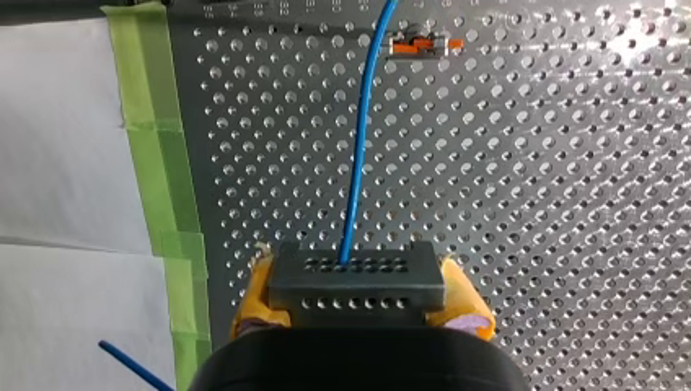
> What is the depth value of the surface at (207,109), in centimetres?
40.6 centimetres
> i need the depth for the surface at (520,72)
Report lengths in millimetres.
364 millimetres
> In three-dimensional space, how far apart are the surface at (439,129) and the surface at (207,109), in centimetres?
19.0 centimetres
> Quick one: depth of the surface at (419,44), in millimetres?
217 millimetres
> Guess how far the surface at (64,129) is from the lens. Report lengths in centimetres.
42.9 centimetres
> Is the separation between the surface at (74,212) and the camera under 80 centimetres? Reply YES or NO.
YES
